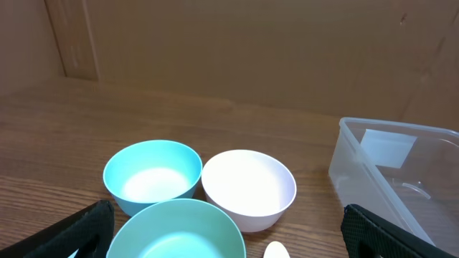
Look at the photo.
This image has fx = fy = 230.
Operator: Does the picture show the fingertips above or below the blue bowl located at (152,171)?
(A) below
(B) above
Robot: A
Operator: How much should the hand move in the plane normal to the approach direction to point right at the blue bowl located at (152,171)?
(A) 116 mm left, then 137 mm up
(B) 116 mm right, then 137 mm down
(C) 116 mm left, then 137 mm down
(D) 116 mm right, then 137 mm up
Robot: C
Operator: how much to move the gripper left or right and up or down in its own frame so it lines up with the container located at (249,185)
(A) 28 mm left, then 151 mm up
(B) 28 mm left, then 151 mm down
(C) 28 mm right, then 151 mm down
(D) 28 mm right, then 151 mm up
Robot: C
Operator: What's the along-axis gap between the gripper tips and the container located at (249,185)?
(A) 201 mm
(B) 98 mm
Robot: A
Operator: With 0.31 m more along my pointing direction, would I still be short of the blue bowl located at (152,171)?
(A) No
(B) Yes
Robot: A
